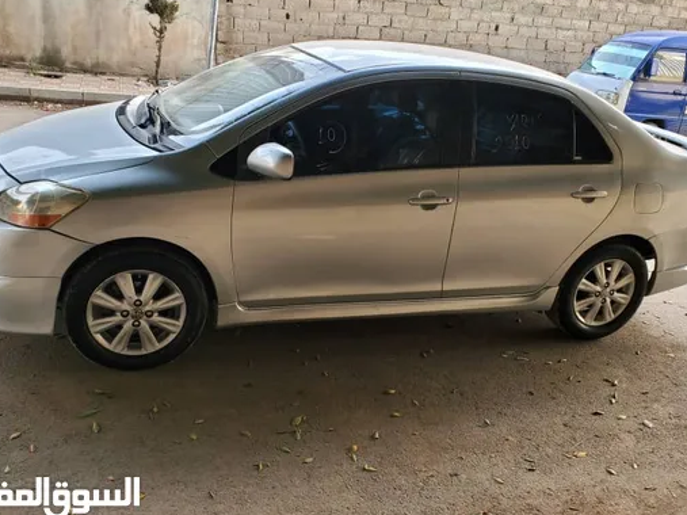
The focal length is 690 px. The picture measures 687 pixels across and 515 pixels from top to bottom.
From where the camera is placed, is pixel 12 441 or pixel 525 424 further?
pixel 525 424

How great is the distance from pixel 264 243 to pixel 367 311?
734mm

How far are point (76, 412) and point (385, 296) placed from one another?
1679 millimetres

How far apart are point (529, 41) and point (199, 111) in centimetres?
1253

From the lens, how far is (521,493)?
305 cm

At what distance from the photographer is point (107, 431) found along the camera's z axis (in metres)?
3.11

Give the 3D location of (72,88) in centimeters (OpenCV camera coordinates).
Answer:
(-416, -259, 1061)

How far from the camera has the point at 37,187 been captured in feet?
10.5

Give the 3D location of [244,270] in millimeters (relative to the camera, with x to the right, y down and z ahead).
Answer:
(-503, 65, 3522)

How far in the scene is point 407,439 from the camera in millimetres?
3318

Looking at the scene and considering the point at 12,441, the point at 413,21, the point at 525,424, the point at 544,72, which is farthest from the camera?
the point at 413,21

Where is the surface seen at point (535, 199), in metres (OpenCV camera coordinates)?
(1.09, -0.33, 3.91)

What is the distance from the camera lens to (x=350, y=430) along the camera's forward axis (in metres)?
3.34

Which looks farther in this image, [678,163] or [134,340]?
[678,163]

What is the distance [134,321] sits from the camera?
135 inches

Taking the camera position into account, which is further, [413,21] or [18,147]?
[413,21]

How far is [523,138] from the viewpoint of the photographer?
393cm

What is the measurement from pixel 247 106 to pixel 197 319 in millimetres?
1140

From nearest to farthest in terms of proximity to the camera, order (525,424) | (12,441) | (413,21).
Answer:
(12,441)
(525,424)
(413,21)

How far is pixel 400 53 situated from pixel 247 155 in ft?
4.17

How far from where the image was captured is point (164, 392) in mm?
3430

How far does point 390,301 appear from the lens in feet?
12.7

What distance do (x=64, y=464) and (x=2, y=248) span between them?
40.3 inches
